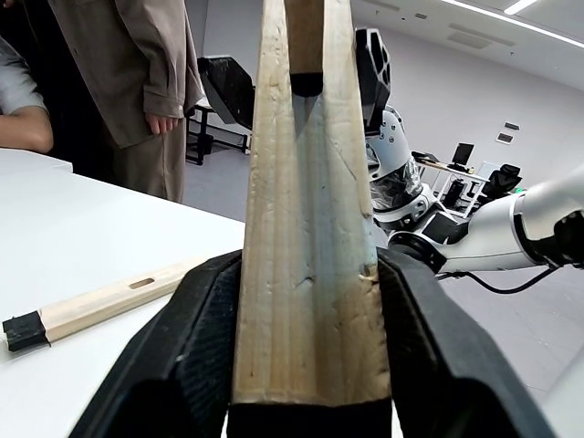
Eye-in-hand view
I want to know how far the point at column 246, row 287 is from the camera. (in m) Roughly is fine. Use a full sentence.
From where the picture was taken, the point at column 246, row 287 is about 0.07 m away.
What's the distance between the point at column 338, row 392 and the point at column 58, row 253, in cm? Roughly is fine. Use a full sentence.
Going straight from the point at column 338, row 392 to the point at column 58, row 253 covers 49 cm.
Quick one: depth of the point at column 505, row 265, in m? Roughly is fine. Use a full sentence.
The point at column 505, row 265 appears at a camera distance of 0.30 m.
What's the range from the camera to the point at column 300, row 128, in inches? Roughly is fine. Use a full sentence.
Looking through the camera, the point at column 300, row 128 is about 4 in away.
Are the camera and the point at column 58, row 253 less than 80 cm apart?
yep
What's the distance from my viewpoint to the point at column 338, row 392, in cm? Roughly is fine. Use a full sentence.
The range from the camera to the point at column 338, row 392 is 6 cm.
